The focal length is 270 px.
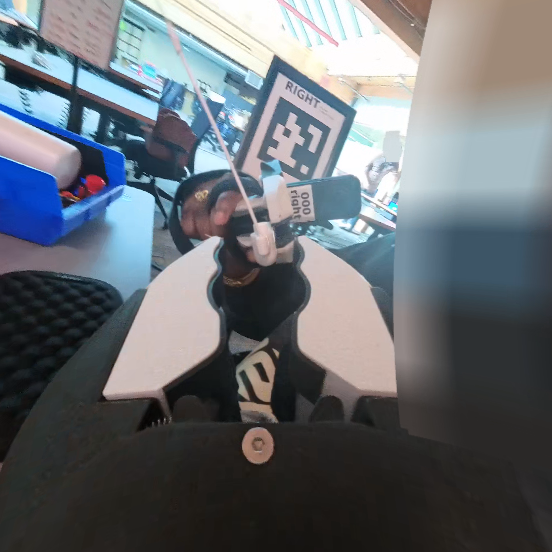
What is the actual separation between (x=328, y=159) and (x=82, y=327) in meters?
0.630

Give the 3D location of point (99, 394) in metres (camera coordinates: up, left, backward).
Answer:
(-0.027, 0.040, -0.061)

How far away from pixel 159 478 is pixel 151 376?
0.024m

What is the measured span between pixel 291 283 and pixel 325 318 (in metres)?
0.307

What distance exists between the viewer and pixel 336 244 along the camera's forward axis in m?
3.657

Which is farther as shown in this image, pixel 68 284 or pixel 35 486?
pixel 68 284

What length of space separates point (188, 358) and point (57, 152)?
0.464 meters

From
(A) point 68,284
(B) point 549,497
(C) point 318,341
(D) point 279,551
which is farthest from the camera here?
(A) point 68,284

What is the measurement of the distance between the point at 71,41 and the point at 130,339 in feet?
5.040

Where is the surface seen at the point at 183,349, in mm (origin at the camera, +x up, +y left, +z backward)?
(-19, 25, -72)

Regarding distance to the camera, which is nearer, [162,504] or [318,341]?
[162,504]

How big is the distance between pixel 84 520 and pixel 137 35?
6.676 meters

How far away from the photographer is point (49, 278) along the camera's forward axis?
273mm

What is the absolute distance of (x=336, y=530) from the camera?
0.043 meters

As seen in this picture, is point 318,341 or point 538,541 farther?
point 318,341

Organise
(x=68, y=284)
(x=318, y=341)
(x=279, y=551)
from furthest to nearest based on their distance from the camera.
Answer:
(x=68, y=284), (x=318, y=341), (x=279, y=551)

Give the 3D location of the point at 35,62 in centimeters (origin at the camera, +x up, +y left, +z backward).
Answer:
(110.4, 124.0, -125.6)

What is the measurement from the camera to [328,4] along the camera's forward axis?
456.9 cm

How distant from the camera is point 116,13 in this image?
3.289 feet

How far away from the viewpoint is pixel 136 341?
7.3cm

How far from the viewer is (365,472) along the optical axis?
0.049 m

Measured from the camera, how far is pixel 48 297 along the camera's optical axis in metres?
0.255

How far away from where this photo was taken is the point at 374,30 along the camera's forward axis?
14.788 ft
